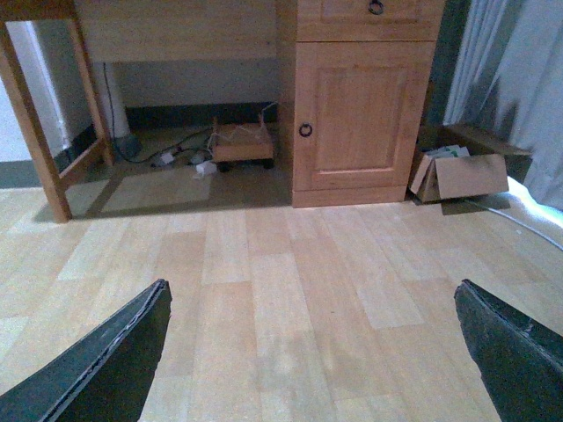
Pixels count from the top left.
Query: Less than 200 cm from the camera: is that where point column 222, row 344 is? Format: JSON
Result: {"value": true}
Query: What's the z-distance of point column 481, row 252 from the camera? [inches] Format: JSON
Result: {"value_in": 38.6}
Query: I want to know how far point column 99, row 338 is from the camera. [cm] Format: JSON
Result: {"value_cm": 7.5}
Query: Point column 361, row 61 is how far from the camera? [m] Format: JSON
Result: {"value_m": 1.013}
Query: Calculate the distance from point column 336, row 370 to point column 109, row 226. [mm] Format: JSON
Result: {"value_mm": 856}
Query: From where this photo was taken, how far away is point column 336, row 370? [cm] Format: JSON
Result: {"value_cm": 68.4}
